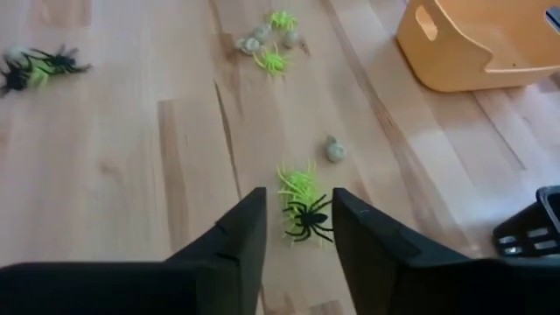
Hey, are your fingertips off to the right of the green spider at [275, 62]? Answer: Yes
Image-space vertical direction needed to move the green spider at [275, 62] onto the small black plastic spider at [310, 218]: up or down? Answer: down
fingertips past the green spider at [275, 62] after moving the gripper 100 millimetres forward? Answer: No
